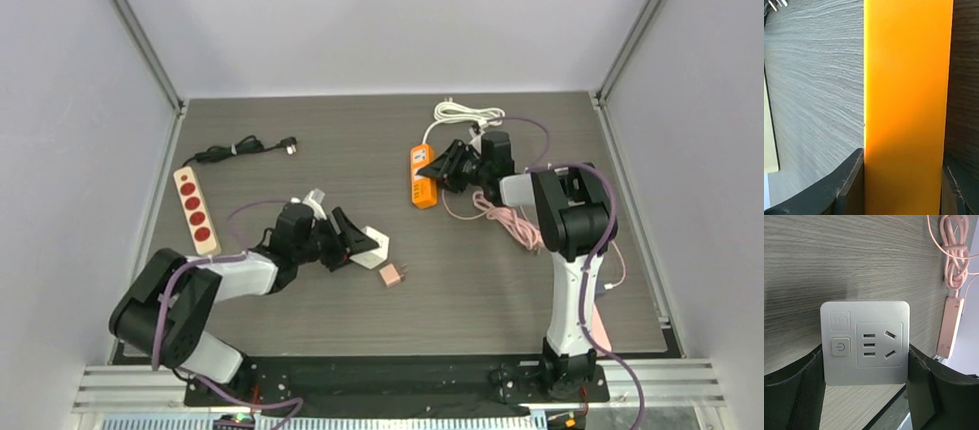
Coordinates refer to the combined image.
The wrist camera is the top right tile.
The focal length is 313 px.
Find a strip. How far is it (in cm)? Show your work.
Position in the image: (907, 87)
Edges: (864, 139), (944, 141)
Apparent span = √((944 − 864)² + (141 − 139)²) = 80 px
True span ≈ 3.0 cm
Depth = focal length × true span / apparent span = 313 × 3.0 / 80 = 11.7 cm
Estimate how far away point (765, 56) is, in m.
0.574
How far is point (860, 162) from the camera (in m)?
0.120
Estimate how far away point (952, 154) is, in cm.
15.6
